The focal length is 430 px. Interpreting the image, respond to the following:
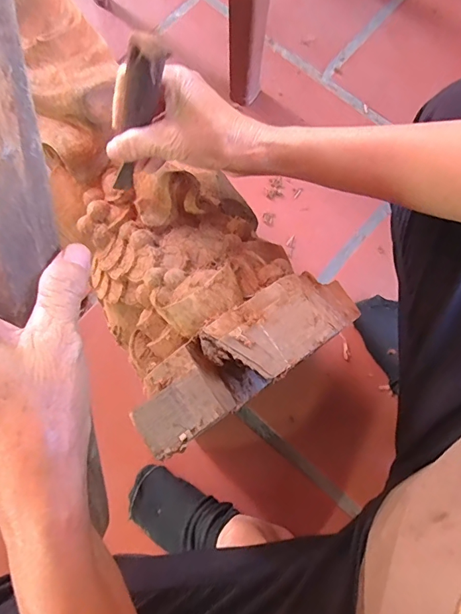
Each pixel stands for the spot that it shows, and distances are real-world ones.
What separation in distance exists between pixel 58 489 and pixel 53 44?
17.93 inches

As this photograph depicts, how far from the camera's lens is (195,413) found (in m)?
0.333

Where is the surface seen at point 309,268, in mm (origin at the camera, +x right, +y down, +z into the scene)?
(127, -61, 688)

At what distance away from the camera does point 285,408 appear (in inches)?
24.46

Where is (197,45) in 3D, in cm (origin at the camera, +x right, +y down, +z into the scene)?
(-6.1, -47.5, 77.9)

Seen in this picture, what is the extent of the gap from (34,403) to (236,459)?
46.5 centimetres

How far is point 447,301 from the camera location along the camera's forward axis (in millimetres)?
360

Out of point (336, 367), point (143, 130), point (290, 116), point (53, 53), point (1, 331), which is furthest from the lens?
point (290, 116)

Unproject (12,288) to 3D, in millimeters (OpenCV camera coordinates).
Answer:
(-110, -9, 216)

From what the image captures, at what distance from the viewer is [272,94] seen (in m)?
0.751

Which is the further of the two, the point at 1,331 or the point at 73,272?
the point at 73,272

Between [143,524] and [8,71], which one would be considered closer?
[8,71]

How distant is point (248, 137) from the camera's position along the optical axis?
0.324 m

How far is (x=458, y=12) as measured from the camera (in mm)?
780

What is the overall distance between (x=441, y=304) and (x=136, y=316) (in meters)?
0.273

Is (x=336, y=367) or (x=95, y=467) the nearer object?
(x=95, y=467)

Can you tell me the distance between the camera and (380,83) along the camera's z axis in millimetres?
775

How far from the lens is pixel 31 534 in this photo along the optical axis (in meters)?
0.179

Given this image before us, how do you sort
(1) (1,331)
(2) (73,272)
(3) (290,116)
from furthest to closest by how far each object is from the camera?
1. (3) (290,116)
2. (2) (73,272)
3. (1) (1,331)

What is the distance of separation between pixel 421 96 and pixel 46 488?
2.731 feet

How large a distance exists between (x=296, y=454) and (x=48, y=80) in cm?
55.1

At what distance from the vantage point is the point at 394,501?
305mm

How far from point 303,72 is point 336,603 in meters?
0.778
